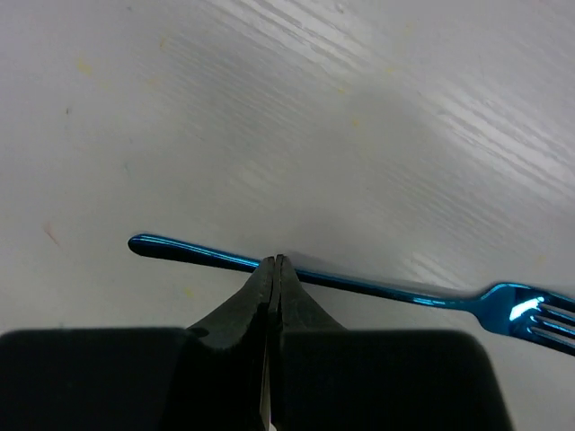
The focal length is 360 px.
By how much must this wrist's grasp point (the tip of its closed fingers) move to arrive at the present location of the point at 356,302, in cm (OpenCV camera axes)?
(3.5, 1.8, 0.7)

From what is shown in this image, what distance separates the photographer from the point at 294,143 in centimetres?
13.9

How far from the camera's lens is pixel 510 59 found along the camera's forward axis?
11.7 cm

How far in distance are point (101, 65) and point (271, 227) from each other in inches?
3.81

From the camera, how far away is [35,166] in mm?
164

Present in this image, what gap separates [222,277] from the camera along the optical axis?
0.164m

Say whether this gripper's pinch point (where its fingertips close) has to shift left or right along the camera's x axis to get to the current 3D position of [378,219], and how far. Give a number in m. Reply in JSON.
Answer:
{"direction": "right", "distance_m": 0.041}

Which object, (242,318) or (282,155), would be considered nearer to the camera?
(242,318)

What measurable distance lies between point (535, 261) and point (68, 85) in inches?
8.01

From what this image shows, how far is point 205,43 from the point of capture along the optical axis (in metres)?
0.134

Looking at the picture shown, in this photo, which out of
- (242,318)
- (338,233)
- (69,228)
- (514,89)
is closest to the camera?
(242,318)

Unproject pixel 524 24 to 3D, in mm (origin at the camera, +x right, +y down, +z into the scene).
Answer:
(76, -63, 114)

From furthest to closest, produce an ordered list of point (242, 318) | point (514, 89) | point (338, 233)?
point (338, 233)
point (514, 89)
point (242, 318)

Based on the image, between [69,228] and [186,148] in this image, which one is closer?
[186,148]

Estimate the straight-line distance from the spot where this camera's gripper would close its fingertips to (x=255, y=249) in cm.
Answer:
1.3

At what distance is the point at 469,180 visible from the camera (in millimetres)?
132

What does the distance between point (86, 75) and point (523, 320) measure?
20.7 centimetres

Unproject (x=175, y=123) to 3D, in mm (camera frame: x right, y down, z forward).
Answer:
(-47, -39, 146)

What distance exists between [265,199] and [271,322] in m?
0.074

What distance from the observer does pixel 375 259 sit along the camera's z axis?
0.148 m

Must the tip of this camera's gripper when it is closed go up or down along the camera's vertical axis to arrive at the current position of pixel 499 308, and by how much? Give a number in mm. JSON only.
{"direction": "down", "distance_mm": 18}

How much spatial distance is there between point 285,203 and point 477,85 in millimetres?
82

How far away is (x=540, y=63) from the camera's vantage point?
116 mm

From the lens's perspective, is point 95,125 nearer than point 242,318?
No

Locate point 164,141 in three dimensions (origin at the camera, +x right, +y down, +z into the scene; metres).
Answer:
(-0.052, -0.032, 0.149)

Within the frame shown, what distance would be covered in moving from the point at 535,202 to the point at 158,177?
0.493ft

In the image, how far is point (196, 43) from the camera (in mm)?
134
